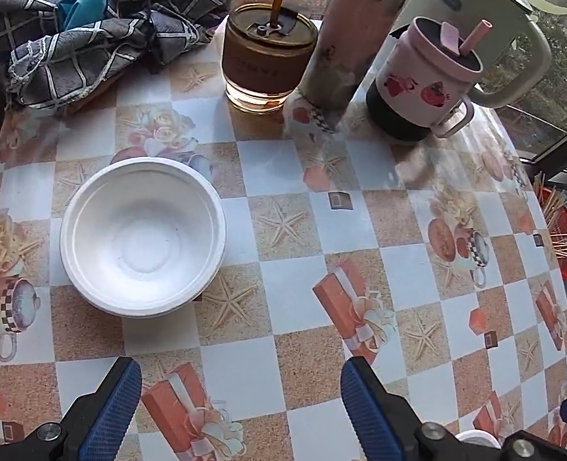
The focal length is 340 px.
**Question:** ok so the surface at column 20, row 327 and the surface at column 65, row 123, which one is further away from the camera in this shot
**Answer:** The surface at column 65, row 123 is more distant.

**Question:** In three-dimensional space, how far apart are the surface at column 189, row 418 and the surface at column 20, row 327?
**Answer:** Estimated: 16.2cm.

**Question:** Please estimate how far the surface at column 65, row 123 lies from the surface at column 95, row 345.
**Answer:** roughly 23.6cm

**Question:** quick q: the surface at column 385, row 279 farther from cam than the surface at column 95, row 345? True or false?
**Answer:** true

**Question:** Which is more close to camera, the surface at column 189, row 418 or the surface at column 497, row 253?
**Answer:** Should be the surface at column 189, row 418.

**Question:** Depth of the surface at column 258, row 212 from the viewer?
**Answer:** I'd say 31.8cm.

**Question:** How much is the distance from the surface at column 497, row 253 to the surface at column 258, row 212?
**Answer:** About 31.7cm.

